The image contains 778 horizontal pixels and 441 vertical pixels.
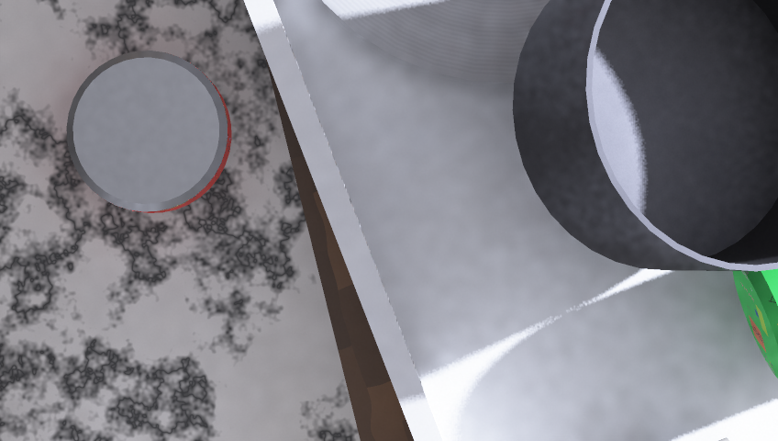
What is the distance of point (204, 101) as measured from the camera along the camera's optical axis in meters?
1.057

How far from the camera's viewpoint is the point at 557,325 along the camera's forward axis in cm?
108.6

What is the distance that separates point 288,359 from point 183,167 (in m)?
0.120

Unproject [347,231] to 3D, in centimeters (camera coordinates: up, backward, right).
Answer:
(-0.5, -101.5, -2.1)

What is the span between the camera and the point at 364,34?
106.9cm

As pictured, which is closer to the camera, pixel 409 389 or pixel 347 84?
pixel 409 389

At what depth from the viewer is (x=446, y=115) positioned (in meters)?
1.088

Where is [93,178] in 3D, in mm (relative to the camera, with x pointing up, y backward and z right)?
(22, -1056, -155)

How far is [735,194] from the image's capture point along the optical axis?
1.049 m

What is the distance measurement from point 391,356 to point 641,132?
0.566 feet

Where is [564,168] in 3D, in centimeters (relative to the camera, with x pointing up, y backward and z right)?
(2.5, -96.8, 8.5)

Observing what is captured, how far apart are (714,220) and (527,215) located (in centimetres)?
10.3

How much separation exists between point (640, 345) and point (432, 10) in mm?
212

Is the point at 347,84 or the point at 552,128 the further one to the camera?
the point at 347,84

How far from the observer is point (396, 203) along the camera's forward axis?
1.087 m

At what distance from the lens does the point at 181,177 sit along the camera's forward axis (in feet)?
3.464

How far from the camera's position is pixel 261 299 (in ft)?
3.575

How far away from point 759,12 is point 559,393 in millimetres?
229

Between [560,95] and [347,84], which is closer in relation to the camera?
[560,95]

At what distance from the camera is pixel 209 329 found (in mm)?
1089

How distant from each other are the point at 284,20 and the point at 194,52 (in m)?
0.052
